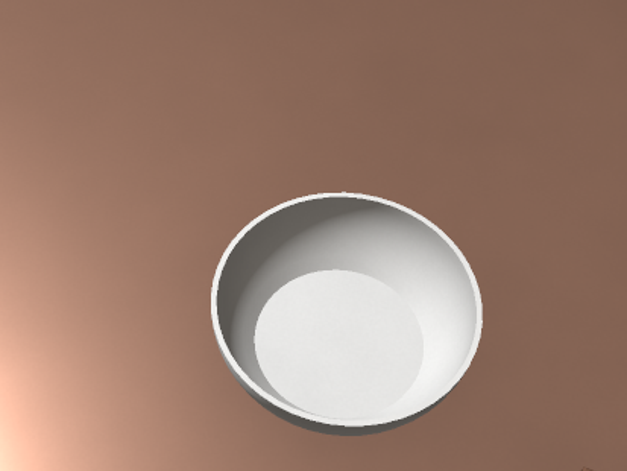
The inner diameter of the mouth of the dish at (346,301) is 58 mm.
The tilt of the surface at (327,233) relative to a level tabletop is 61 degrees.
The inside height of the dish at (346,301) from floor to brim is 18 mm.
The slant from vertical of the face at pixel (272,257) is 34 degrees.
